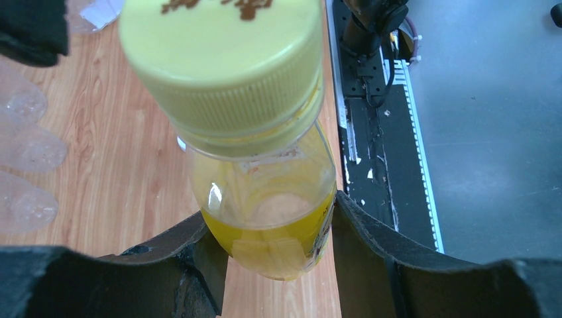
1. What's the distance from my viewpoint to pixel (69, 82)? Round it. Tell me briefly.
The distance between the lens and pixel (69, 82) is 42cm.
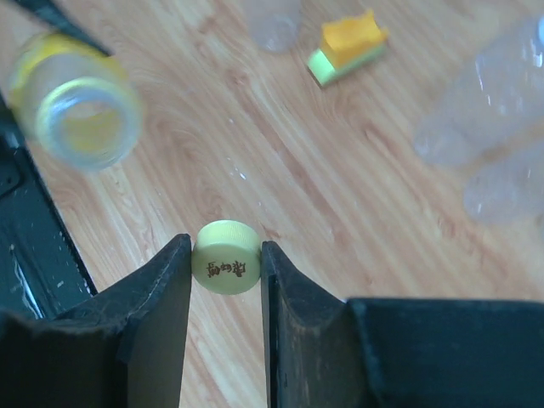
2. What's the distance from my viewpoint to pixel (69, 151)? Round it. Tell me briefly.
The distance between the lens and pixel (69, 151) is 12cm.
